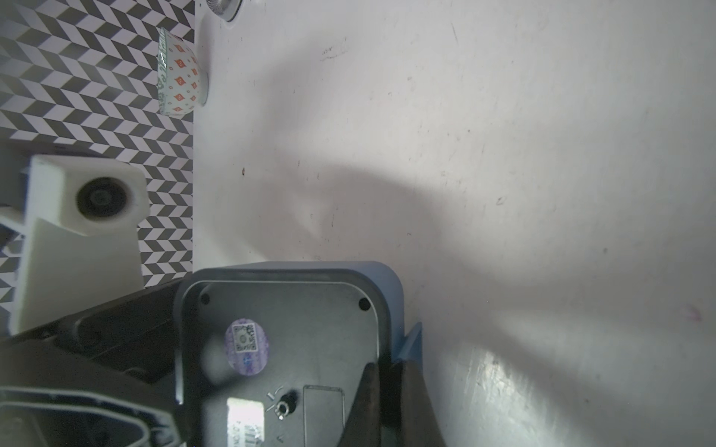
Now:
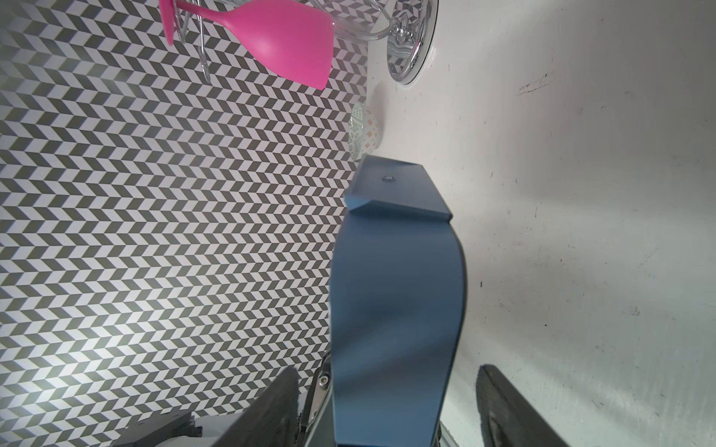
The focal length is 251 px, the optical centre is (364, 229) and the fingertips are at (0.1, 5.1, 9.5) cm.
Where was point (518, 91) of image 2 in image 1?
[322, 54]
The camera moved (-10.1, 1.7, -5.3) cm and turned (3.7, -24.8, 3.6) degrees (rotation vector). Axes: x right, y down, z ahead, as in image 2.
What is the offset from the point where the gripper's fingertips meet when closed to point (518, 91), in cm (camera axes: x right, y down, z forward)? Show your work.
Match in image 1: (322, 54)
Lens distortion: small
Corrected for the turn = (322, 54) rotated by (-3.7, 24.8, -3.6) degrees = (422, 75)
Shift in x = 422 − 518 = -96 px
Pixels from centre = 422 − 364 = 58 px
Depth = (focal length × move right − pixels from centre × move ahead) / shift = (251 × (-10.1) − 58 × (-5.3)) / (-96) = (-2535.1 − (-307.4)) / (-96) = -2227.7 / (-96) = 23.2 cm
Right of the camera ≈ 14.2 cm
Down from the camera ≈ -12.0 cm
From the fingertips = (right, down, depth) − fingertips = (14.2, -12.0, 23.2) − (0.1, 5.1, 9.5) = (14.1, -17.1, 13.7) cm
Would the fingertips close on that exact spot? no
